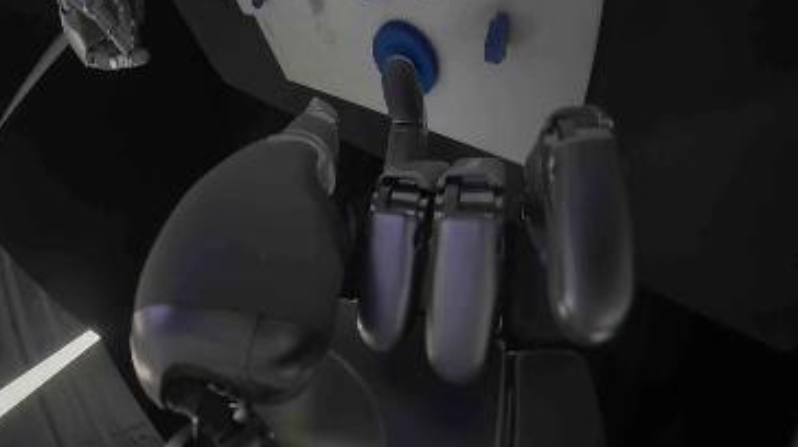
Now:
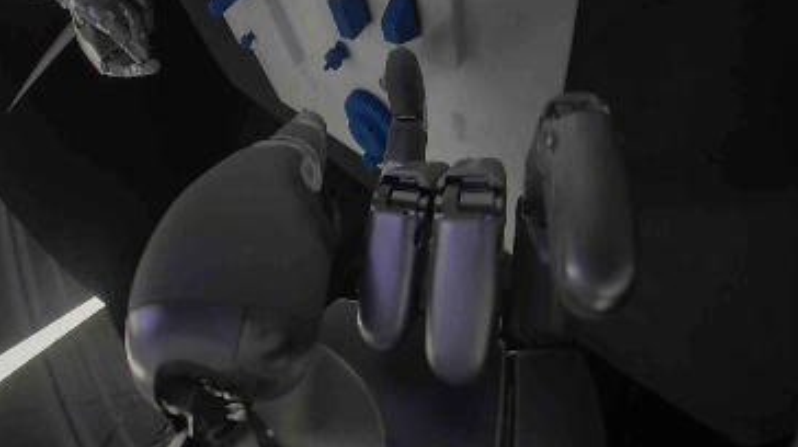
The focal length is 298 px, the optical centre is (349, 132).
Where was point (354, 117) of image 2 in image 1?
[383, 54]
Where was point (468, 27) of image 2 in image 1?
out of view
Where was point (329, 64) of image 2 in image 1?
out of view
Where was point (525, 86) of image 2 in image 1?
out of view
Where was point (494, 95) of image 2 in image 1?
out of view
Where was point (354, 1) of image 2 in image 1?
out of view
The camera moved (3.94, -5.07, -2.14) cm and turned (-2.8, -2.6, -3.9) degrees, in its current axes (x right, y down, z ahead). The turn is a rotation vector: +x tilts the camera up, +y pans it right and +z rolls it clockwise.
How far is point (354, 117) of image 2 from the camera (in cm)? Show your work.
In image 1: (383, 54)
Lens distortion: too large to triangulate
Estimated depth ≈ 25.6 cm
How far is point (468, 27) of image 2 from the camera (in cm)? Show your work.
In image 1: out of view, so can't triangulate
Estimated depth ≈ 13.0 cm
